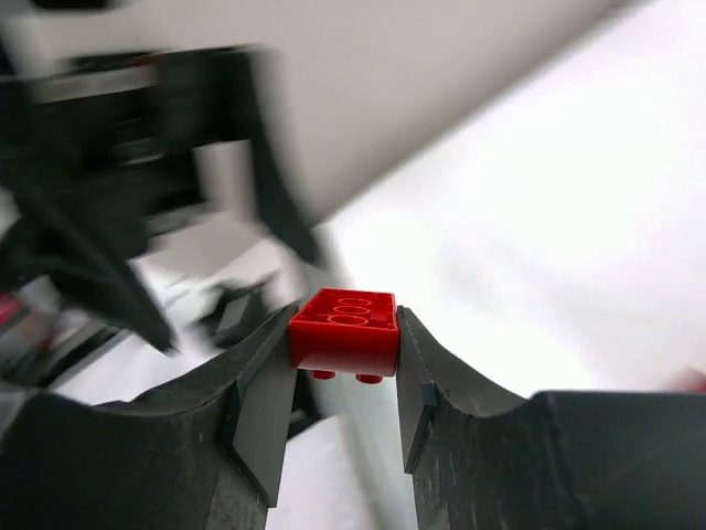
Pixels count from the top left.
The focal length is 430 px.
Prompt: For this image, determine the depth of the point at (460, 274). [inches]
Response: 20.8 in.

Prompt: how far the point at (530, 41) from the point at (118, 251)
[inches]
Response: 30.7 in.

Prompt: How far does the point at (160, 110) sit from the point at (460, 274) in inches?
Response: 15.4 in.

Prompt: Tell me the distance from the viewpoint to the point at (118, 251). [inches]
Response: 7.2 in.

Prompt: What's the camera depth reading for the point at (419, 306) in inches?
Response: 20.9 in.

